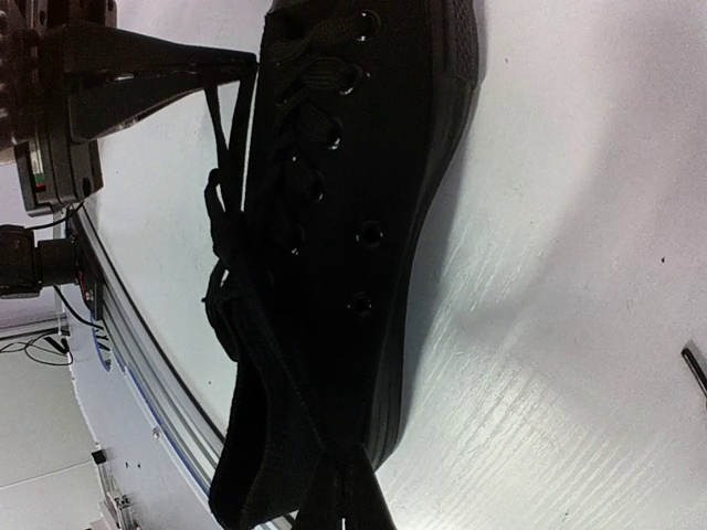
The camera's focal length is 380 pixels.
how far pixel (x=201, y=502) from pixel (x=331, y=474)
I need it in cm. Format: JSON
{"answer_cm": 28.6}
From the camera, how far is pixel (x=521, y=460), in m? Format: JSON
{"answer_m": 0.118}
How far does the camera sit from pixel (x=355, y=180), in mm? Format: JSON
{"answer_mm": 101}
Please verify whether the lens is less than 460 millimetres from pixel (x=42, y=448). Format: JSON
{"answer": false}
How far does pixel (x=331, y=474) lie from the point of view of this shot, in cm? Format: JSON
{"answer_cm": 7.6}
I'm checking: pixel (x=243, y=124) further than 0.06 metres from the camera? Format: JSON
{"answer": true}
